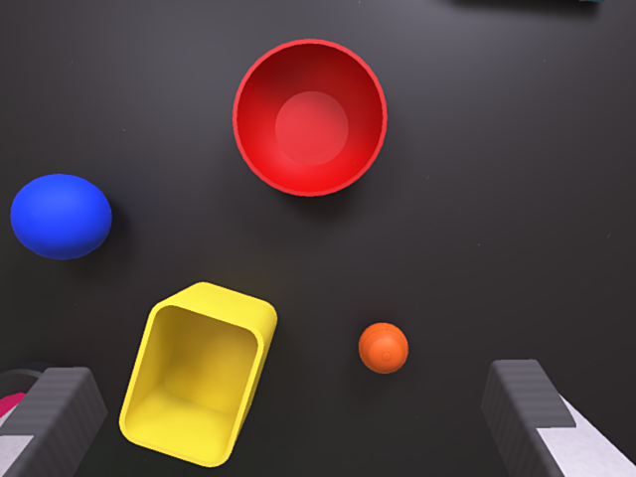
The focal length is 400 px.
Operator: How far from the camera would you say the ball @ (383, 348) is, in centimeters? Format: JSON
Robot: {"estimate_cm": 30.3}
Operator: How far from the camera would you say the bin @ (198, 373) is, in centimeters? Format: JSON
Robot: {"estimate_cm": 34.6}
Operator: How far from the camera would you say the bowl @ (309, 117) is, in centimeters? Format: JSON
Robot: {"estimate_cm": 32.8}
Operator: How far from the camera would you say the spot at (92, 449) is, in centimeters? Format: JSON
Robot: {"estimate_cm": 35.7}
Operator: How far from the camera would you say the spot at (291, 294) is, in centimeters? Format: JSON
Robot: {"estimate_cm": 34.2}
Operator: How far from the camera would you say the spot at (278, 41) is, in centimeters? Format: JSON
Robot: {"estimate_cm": 32.9}
